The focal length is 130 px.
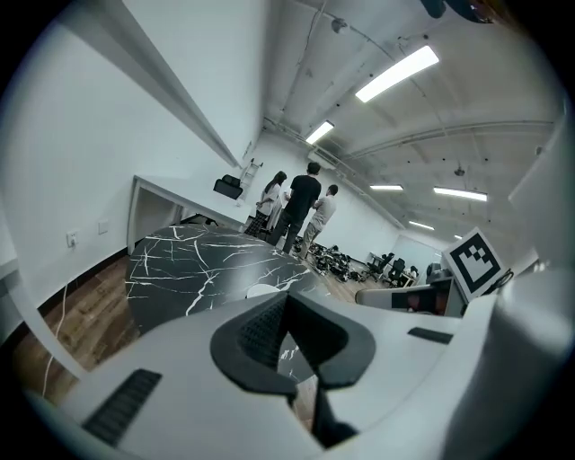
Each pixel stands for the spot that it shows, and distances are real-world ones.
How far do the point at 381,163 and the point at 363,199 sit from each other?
1.915 meters

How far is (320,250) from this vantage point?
14.065 ft

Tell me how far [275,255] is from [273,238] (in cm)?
152.5

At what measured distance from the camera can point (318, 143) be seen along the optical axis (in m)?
4.025

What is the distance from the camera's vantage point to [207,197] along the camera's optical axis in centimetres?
117.8

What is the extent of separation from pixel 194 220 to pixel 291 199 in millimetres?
1848

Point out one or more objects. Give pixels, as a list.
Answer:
- plate [263, 290]

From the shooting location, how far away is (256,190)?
446.5cm

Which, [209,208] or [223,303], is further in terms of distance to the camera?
[209,208]

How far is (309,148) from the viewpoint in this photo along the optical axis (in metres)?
4.425

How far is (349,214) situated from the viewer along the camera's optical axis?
17.375 ft

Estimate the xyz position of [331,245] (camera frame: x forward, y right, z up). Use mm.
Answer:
(5457, 1907, -772)

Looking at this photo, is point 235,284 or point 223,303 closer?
point 223,303

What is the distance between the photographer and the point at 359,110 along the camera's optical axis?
6.657 feet

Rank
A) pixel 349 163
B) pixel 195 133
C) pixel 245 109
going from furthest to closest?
pixel 349 163 > pixel 245 109 > pixel 195 133

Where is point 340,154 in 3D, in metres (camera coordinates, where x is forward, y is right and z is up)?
(4.093, 1.824, 2.494)

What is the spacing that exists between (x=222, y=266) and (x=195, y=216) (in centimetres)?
245.3

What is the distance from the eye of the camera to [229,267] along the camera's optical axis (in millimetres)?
460
